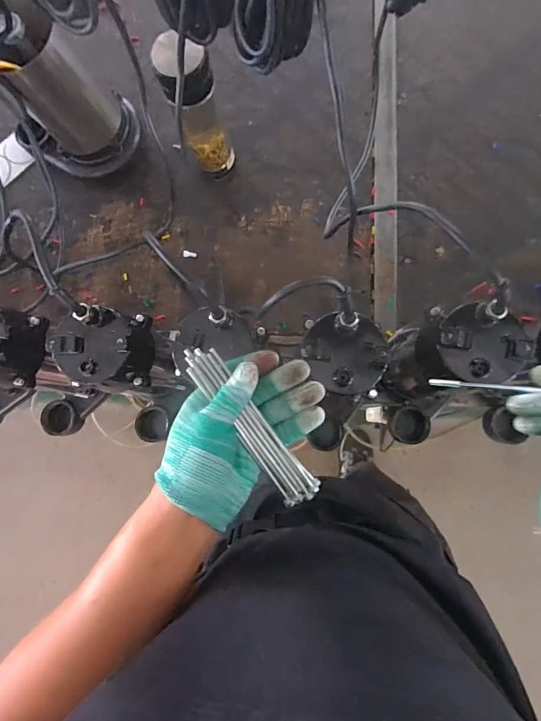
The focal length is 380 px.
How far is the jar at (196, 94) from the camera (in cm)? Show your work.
Endpoints: (166, 30), (227, 173)
Actual span: about 22.9 cm
Span in the image = sqrt((227 - 166)^2 + (173 - 30)^2) = 155 px
Distance from the camera = focal length * actual span / span in the image = 380 * 22.9 / 155 = 56.1 cm
